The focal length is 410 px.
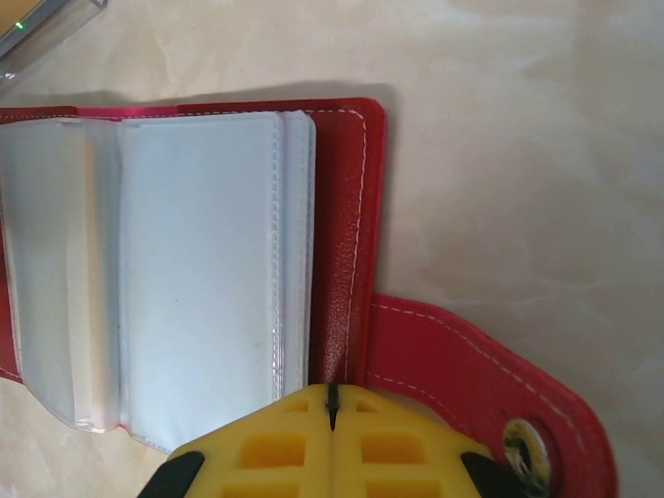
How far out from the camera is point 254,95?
10.1 cm

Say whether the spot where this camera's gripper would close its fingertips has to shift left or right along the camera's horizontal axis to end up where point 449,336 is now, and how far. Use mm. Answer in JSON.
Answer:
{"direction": "right", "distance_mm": 23}

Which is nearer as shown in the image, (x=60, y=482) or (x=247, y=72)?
(x=247, y=72)

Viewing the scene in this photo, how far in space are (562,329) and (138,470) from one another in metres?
0.141

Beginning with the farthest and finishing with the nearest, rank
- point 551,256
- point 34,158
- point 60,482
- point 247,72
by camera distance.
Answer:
point 60,482 → point 34,158 → point 247,72 → point 551,256

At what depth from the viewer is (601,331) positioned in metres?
0.072

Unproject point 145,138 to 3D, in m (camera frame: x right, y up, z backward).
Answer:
(-0.049, 0.030, -0.106)

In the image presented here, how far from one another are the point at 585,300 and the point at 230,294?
75 millimetres

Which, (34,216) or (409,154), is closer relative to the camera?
(409,154)

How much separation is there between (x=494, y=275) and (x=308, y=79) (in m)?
0.060

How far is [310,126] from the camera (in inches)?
3.39

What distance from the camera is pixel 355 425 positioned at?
0.235ft

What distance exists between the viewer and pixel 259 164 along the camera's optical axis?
9.0 centimetres

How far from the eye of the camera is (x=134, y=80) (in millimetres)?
121

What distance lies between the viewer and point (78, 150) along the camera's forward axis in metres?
0.114

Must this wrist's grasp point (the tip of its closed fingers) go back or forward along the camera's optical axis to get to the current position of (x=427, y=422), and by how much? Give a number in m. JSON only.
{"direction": "back", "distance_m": 0.020}

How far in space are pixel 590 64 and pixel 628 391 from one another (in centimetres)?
5.7

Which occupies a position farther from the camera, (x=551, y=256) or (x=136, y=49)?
(x=136, y=49)

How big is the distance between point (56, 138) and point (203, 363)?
0.080m

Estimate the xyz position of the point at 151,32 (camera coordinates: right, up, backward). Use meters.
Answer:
(-0.051, 0.063, -0.115)

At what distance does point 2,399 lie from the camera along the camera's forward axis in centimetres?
17.9

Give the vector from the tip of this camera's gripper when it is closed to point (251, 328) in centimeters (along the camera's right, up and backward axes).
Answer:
(-2.0, 1.8, -0.4)

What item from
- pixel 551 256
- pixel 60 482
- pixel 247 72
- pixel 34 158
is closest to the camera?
pixel 551 256

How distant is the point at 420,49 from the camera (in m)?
0.082

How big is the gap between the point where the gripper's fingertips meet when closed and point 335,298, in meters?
0.025

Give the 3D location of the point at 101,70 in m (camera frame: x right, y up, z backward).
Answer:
(-0.073, 0.058, -0.127)

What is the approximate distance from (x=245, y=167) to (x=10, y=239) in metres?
0.107
